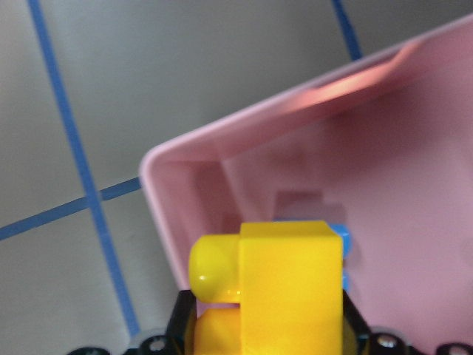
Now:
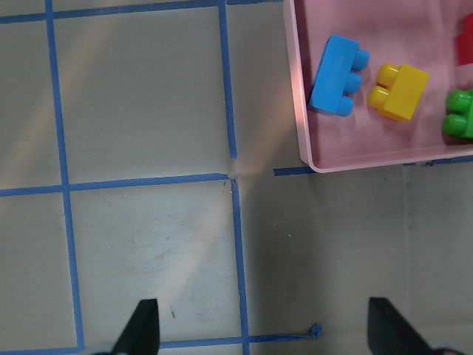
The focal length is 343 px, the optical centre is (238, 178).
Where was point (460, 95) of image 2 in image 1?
out of view
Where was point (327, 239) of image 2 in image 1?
out of view
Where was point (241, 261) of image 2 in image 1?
out of view
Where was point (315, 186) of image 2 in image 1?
out of view
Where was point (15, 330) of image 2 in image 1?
out of view
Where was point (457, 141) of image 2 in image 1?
out of view
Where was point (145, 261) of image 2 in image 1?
out of view
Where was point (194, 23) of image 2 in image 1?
[63, 241]
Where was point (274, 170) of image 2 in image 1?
out of view
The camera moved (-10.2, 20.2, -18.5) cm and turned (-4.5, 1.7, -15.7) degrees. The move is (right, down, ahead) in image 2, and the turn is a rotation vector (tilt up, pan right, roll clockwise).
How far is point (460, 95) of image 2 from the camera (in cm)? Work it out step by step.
Match in image 1: out of view, so can't triangulate
Depth by eye ≈ 44.9 cm
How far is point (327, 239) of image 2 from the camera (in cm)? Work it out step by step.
Match in image 1: out of view, so can't triangulate
Depth by eye ≈ 48.7 cm
